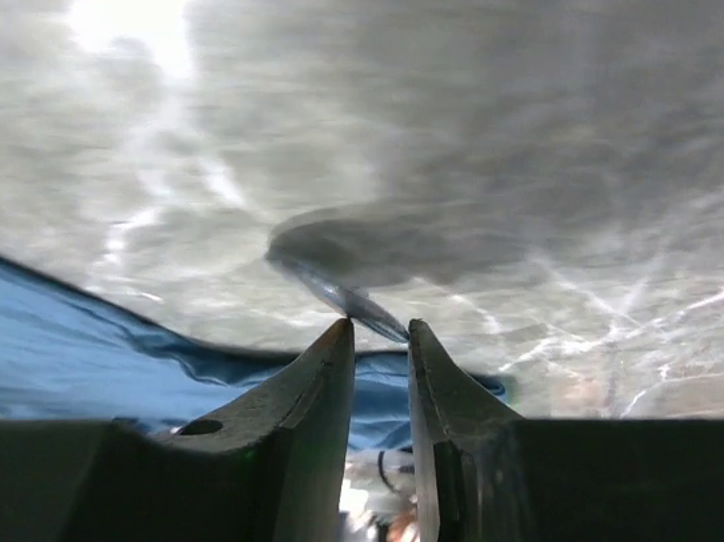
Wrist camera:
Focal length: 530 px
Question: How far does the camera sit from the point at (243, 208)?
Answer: 122mm

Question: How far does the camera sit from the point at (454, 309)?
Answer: 167mm

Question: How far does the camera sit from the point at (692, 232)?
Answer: 108mm

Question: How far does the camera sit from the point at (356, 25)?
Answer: 71mm

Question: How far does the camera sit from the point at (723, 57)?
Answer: 67mm

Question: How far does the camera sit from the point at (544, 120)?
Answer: 82mm

